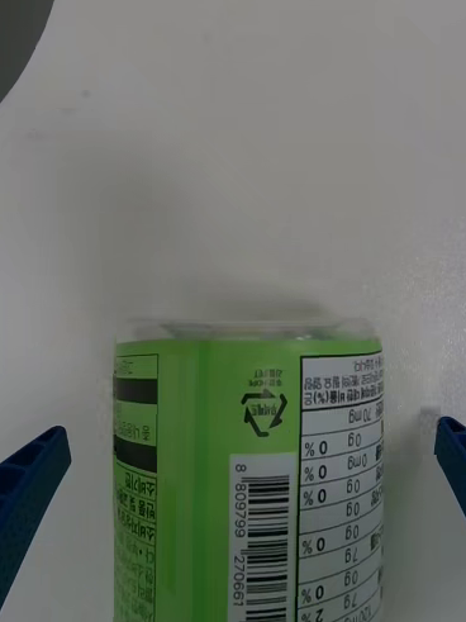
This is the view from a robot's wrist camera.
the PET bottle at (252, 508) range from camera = 92 mm
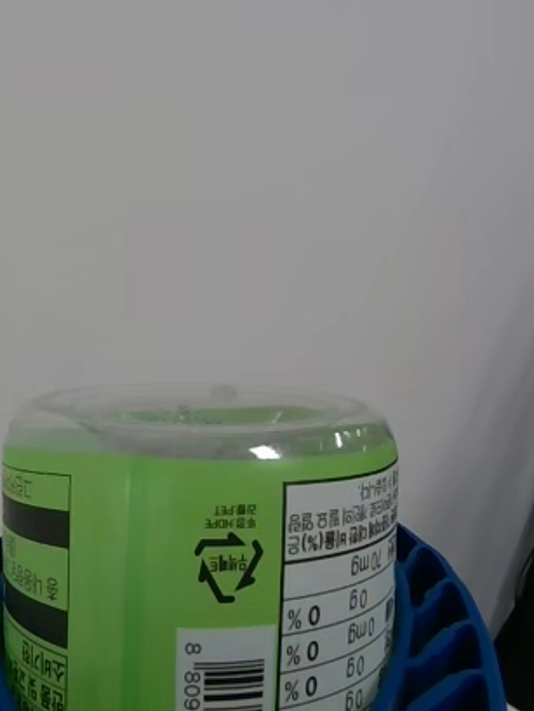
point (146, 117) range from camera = 329 mm
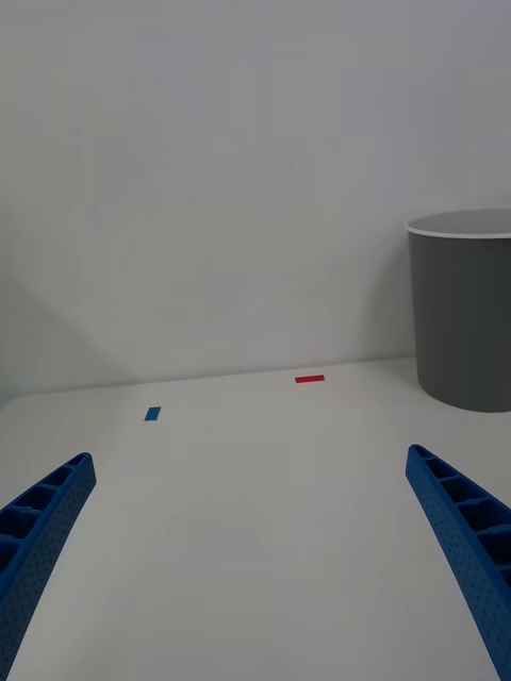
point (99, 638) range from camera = 324 mm
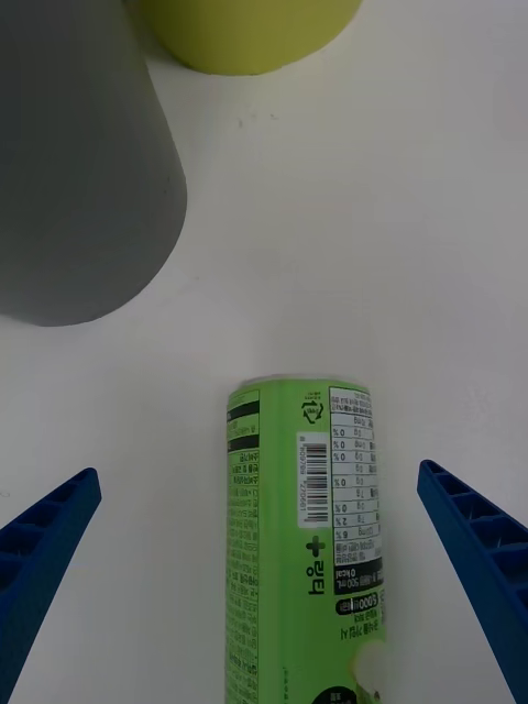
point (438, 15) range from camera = 274 mm
